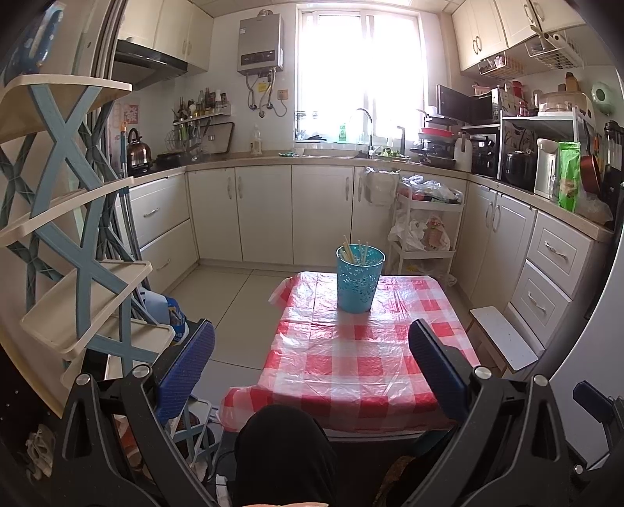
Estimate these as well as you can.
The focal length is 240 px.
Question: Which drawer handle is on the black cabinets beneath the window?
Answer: The cabinets beneath the window are white, not black, and they have doors rather than drawers.

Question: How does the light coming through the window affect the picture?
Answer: The window is so bright that it is washed out to white, hiding the view outside.

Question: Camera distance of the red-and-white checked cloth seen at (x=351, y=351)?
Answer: 0.51 metres or so.

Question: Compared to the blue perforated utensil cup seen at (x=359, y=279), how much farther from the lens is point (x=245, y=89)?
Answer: That's about 1.01 metres.

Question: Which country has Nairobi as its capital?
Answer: Kenya

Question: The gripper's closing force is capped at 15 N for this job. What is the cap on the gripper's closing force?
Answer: The gripper's closing force is capped at 15 N.

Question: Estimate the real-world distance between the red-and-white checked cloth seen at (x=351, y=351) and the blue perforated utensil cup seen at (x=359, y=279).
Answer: 0.18 metres or so.

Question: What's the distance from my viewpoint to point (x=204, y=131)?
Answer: About 1.67 metres from the camera.

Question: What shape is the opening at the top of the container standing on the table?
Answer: Round

